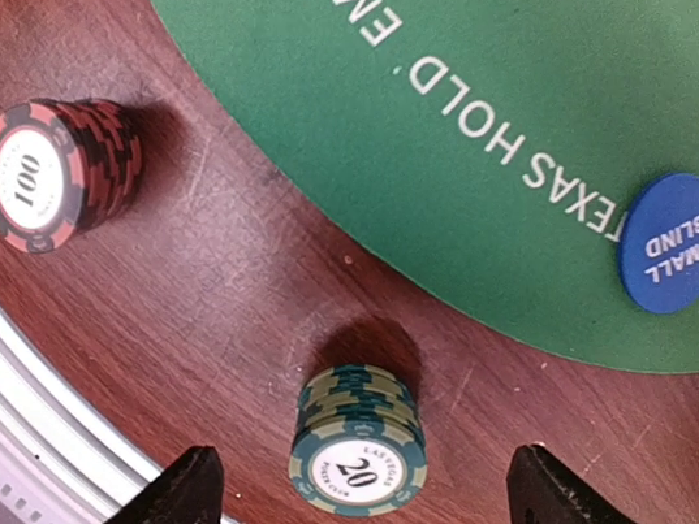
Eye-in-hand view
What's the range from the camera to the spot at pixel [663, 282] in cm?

around 12.3 cm

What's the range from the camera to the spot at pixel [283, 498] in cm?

around 16.0 cm

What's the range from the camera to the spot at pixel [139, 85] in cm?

around 11.6 cm

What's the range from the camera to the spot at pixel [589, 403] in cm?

around 14.3 cm

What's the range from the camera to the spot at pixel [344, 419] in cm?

around 11.2 cm

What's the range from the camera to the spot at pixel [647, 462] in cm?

around 15.4 cm

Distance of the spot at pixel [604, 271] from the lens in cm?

around 12.6 cm

